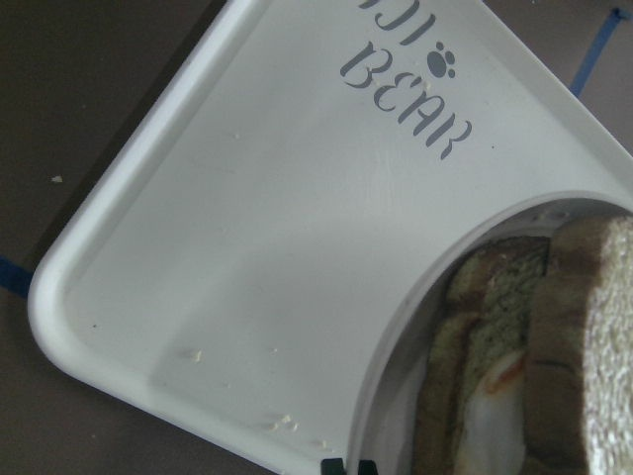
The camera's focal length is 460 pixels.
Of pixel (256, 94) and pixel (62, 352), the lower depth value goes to pixel (62, 352).
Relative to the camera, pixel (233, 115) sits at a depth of 0.22 m.
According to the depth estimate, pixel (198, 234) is 0.21 m from the camera.
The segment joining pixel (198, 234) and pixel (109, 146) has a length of 0.05 m.
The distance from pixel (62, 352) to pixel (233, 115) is 0.13 m.
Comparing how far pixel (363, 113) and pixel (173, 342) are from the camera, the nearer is pixel (173, 342).
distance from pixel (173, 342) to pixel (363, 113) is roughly 0.15 m
